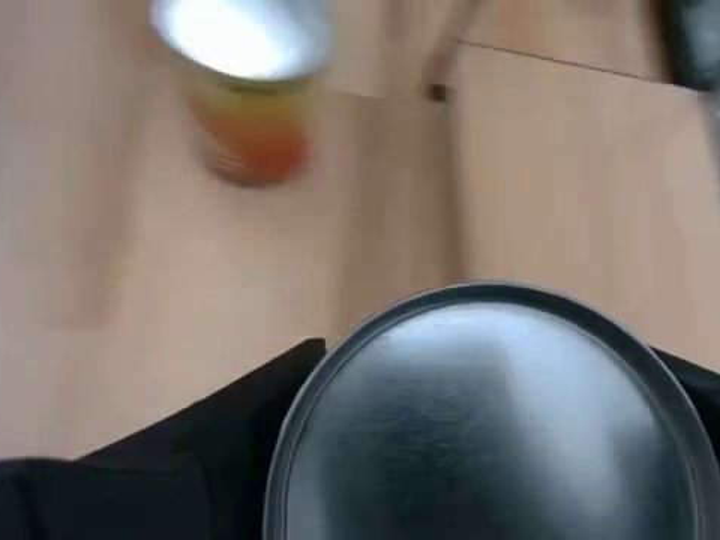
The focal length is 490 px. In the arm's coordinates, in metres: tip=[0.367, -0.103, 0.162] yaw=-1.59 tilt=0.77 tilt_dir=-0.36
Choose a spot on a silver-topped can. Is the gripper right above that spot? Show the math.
Silver-topped can: pixel (497, 420)
Going straight down, the gripper lands at: (477, 354)
Offset right in the image ≈ -0.008 m (measured in the arm's xy plane; from this camera angle, the point appears right of the landing spot)
Offset up in the image ≈ -0.015 m
Image right, in the arm's axes = (cos(yaw), sin(yaw)) = (cos(-1.59), sin(-1.59)) = (-0.019, -1.000)
Image up, in the arm's axes = (-sin(yaw), cos(yaw)) = (1.000, -0.019)
Move = offset right × image right + offset up × image up = -0.008 × (-0.019, -1.000) + (-0.015) × (1.000, -0.019) = (-0.015, 0.008) m
New position = tip + move = (0.367, -0.103) + (-0.015, 0.008) = (0.352, -0.095) m
Length of the move = √((-0.015)² + 0.008²) = 0.017 m
Lined up (within 0.02 m)? 0.017 < 0.02, so yes
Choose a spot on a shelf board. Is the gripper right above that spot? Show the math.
Shelf board: pixel (584, 197)
Going straight down, the gripper lands at: (477, 354)
Offset right in the image ≈ 0.121 m
Offset up in the image ≈ 0.122 m
Image right, in the arm's axes = (cos(yaw), sin(yaw)) = (cos(-1.59), sin(-1.59)) = (-0.019, -1.000)
Image up, in the arm's axes = (-sin(yaw), cos(yaw)) = (1.000, -0.019)
Move = offset right × image right + offset up × image up = 0.121 × (-0.019, -1.000) + 0.122 × (1.000, -0.019) = (0.120, -0.123) m
New position = tip + move = (0.367, -0.103) + (0.120, -0.123) = (0.487, -0.226) m
Length of the move = √(0.120² + (-0.123)²) = 0.172 m
Lined up (within 0.02 m)? 0.172 ≥ 0.02, so no
